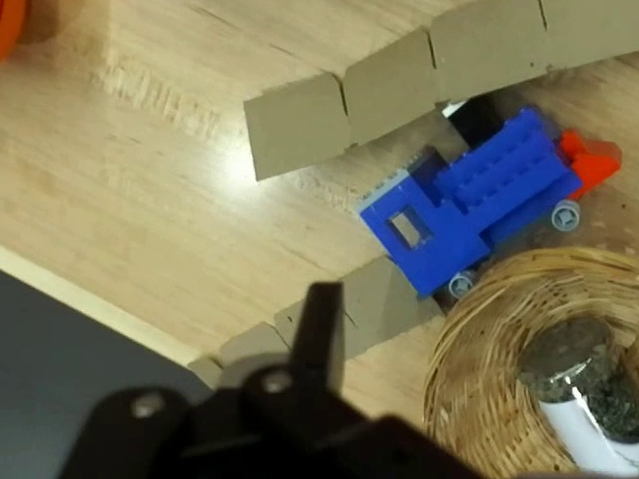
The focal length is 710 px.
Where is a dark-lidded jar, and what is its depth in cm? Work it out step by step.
Position in the image: (601, 418)
Edge pixels: (554, 430), (636, 387)
Span in the image = sqrt((636 - 554)**2 + (430 - 387)**2) = 93 px
Actual span ~ 4.3 cm
Distance = focal length * actual span / span in the image = 710 * 4.3 / 93 = 32.8 cm
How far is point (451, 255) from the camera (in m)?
0.316
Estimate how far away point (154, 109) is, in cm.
38.6
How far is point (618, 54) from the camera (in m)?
0.288
